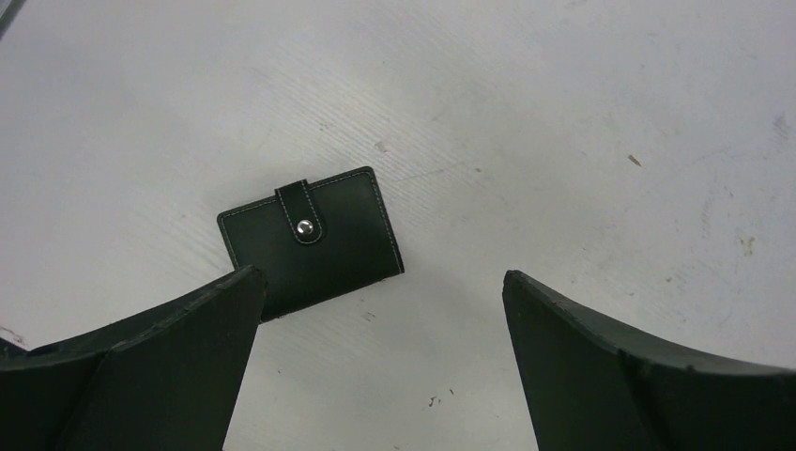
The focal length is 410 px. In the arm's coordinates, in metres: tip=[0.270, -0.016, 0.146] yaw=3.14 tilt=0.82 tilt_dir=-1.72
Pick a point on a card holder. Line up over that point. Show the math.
Card holder: at (311, 234)
Spot straight below the gripper: (361, 242)
Offset right in the image ≈ -0.032 m
Offset up in the image ≈ 0.006 m
Image right, in the arm's axes = (cos(yaw), sin(yaw)) = (cos(3.14), sin(3.14)) = (-1.000, 0.002)
Image up, in the arm's axes = (-sin(yaw), cos(yaw)) = (-0.002, -1.000)
Move = offset right × image right + offset up × image up = -0.032 × (-1.000, 0.002) + 0.006 × (-0.002, -1.000) = (0.032, -0.006) m
Goal = tip + move = (0.270, -0.016) + (0.032, -0.006) = (0.302, -0.022) m
Length of the move = √(0.032² + (-0.006)²) = 0.033 m
Lined up to begin with (within 0.02 m)? 0.033 ≥ 0.02, so no
